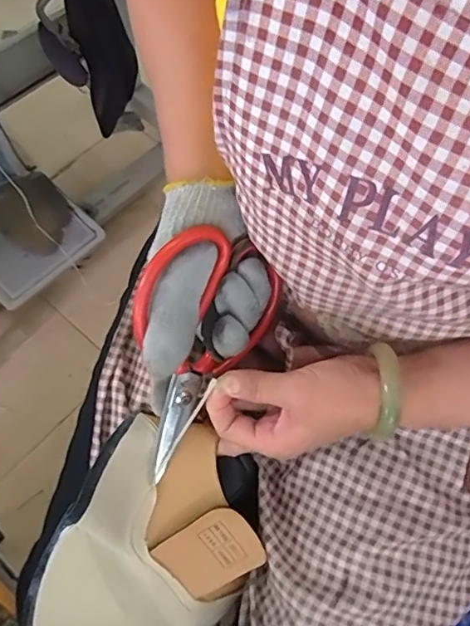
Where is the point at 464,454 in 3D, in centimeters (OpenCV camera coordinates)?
(16.8, 10.4, 36.7)

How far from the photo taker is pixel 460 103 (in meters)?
0.19

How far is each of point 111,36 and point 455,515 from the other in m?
0.80

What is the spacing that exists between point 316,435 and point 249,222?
14.0 centimetres

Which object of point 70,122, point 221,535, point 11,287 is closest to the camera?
point 221,535

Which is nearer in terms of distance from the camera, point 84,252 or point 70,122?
point 84,252

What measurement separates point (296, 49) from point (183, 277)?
0.15m

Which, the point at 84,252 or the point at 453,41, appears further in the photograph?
the point at 84,252

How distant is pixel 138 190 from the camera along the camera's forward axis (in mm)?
1207

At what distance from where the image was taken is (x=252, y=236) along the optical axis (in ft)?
1.03

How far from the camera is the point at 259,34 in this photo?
20.8 cm

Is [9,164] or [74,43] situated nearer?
[74,43]

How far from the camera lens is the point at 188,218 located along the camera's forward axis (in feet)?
1.03

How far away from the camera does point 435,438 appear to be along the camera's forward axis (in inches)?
14.57

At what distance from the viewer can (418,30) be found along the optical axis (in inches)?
6.99

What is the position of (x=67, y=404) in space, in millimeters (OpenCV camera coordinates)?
(-348, 191, 1058)

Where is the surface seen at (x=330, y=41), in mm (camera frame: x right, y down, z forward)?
(37, -106, 196)

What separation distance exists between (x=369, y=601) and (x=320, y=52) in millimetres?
340

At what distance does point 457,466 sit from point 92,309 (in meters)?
0.91

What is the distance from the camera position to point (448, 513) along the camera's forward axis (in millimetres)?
357

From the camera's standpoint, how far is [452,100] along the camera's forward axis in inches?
7.31

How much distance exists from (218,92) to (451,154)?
0.363 ft

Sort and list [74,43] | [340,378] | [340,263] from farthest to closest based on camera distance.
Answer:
[74,43], [340,378], [340,263]
